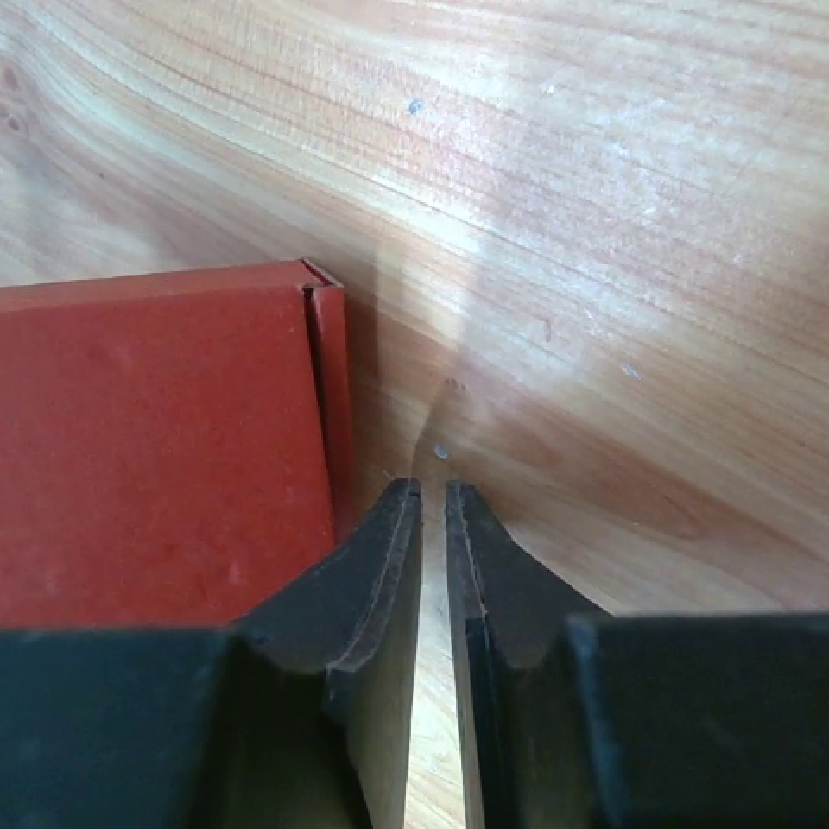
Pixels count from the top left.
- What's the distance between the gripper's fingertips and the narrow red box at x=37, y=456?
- 70 mm
